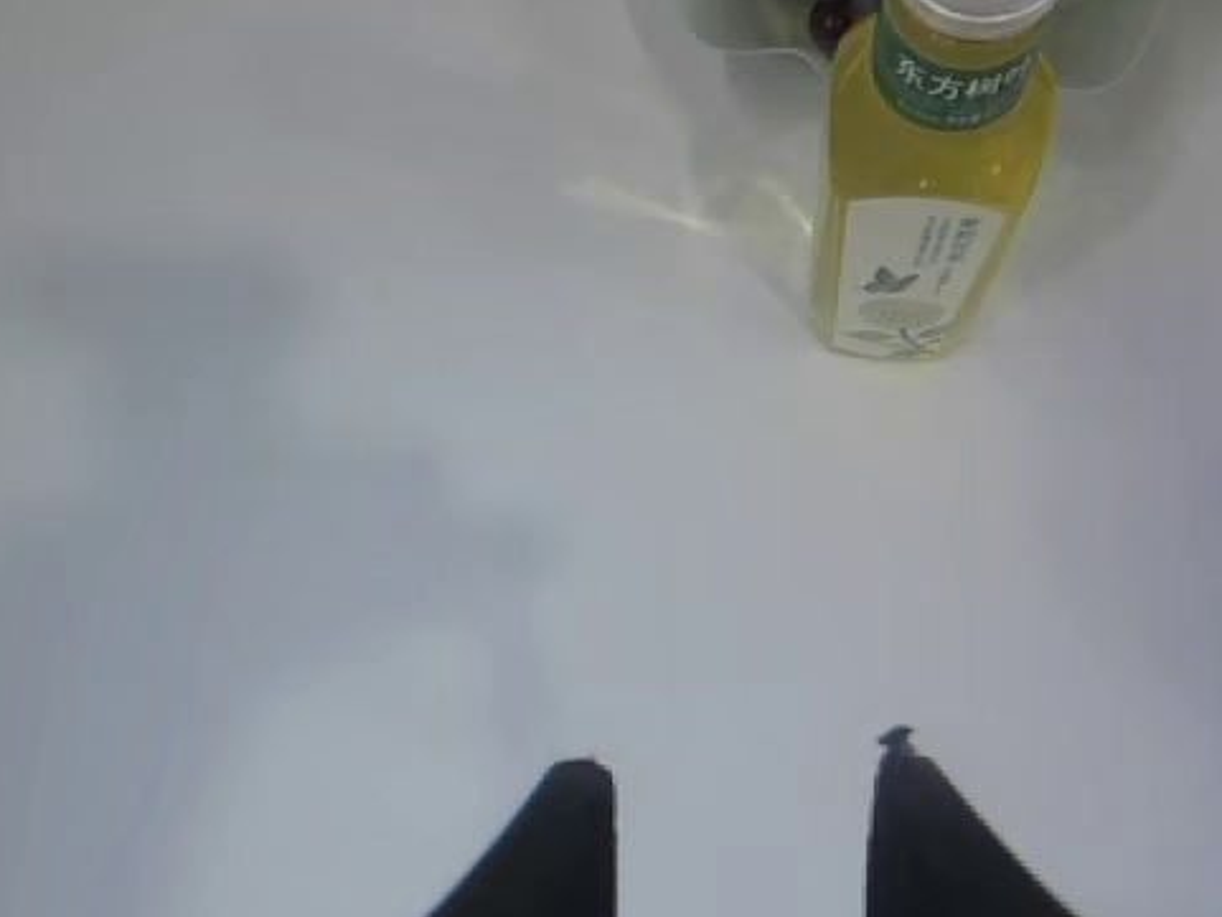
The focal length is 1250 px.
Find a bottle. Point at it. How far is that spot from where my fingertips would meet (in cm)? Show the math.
Where the fingertips would meet: pixel (741, 849), depth ≈ 12.0 cm
Bottle: pixel (938, 80), depth ≈ 30.5 cm
Forward = object depth − fingertip depth = 30.5 − 12.0 = 18.5 cm
Right of the fingertips ≈ 5.1 cm
Down from the fingertips ≈ -13.9 cm
Total distance = √(forward² + right² + down²) = √(18.5² + 5.1² + (-13.9)²) = 23.7 cm
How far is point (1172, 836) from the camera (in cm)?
42.3
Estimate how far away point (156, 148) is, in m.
0.49
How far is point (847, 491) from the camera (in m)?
0.45
